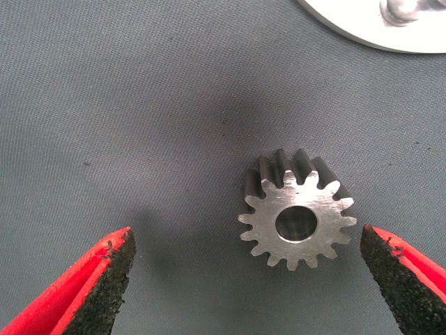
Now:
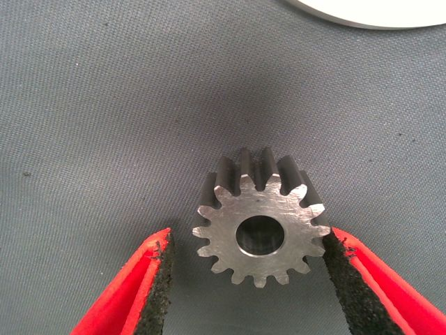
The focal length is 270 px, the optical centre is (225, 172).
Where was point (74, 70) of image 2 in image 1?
[139, 76]
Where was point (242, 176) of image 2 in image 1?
[286, 171]
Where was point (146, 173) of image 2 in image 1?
[192, 167]
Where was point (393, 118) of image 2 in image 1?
[412, 129]
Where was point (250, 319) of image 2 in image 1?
[272, 305]
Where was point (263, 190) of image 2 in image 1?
[302, 184]
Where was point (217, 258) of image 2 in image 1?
[256, 242]
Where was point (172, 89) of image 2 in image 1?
[222, 95]
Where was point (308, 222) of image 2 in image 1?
[338, 213]
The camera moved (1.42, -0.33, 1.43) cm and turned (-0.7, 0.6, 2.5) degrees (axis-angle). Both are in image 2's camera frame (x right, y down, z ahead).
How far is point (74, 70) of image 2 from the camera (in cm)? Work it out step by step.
In image 1: (139, 76)
Lens distortion: small
Corrected for the turn = (139, 76) rotated by (0.7, -0.6, -2.5) degrees = (131, 76)
Disparity in x = 131 − 74 = 57 px
Pixels from centre = 131 − 225 = -94 px
Depth = (focal length × move right − pixels from centre × move ahead) / disparity = (270 × 1.42 − (-94) × 1.43) / 57 = (383.4 − (-134.42)) / 57 = 517.82 / 57 = 9.1 cm
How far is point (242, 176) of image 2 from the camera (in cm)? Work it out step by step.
In image 1: (286, 171)
Lens distortion: small
Corrected for the turn = (286, 171) rotated by (0.7, -0.6, -2.5) degrees = (283, 165)
Disparity in x = 283 − 242 = 41 px
Pixels from centre = 283 − 225 = 58 px
Depth = (focal length × move right − pixels from centre × move ahead) / disparity = (270 × 1.42 − 58 × 1.43) / 41 = (383.4 − 82.94) / 41 = 300.46 / 41 = 7.3 cm
